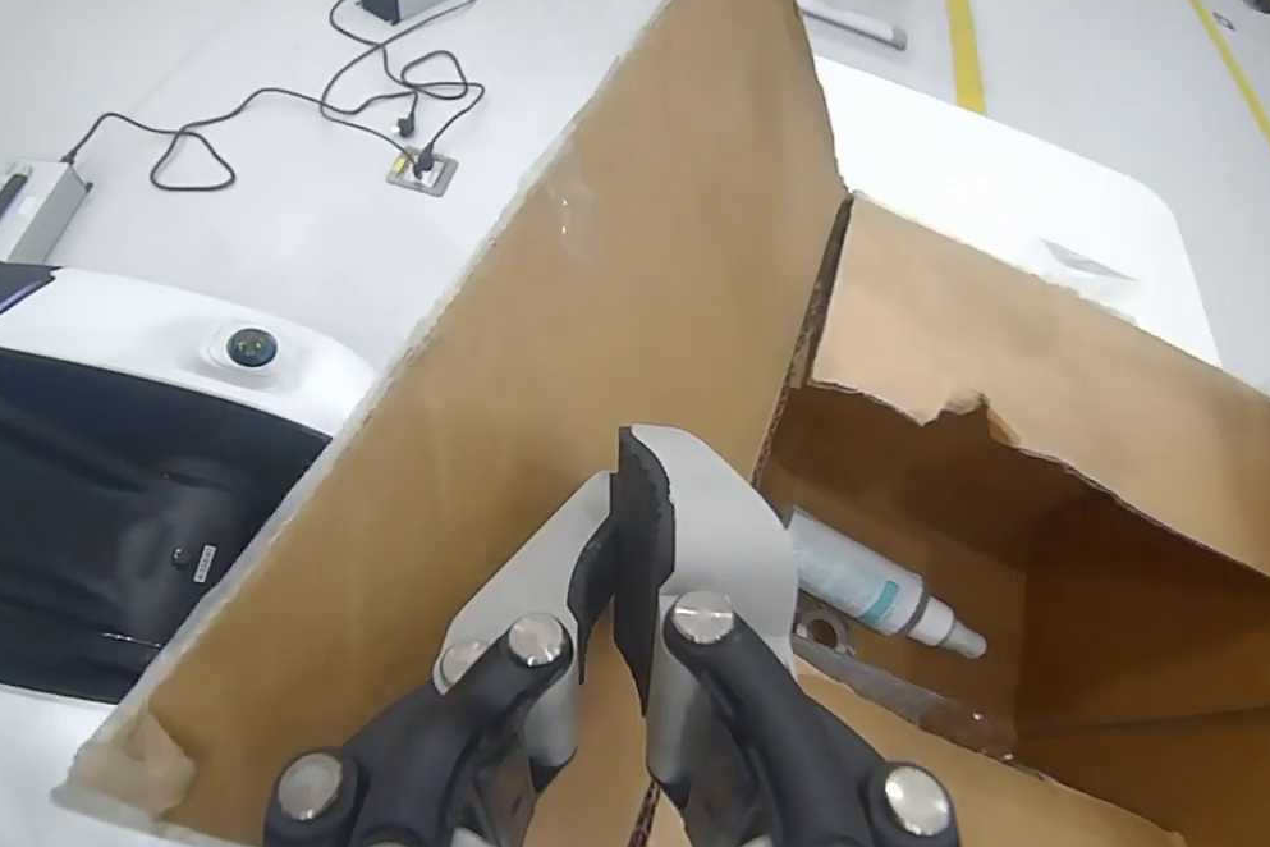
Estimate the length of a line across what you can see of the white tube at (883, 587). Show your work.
Physical size ≈ 3.8 cm
Edges: (864, 624), (897, 564)
Size in pixels = √((897 - 864)² + (624 - 564)²) = 68 px
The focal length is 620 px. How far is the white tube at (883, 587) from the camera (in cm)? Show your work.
Distance from the camera = focal length × physical size / size in pixels = 620 × 3.8 / 68 = 34.6 cm
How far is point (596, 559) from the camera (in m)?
0.11
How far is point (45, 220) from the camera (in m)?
1.11
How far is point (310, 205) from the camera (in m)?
1.23
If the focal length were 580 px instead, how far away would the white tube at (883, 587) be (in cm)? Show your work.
Distance from the camera = focal length × physical size / size in pixels = 580 × 3.8 / 68 = 32.4 cm
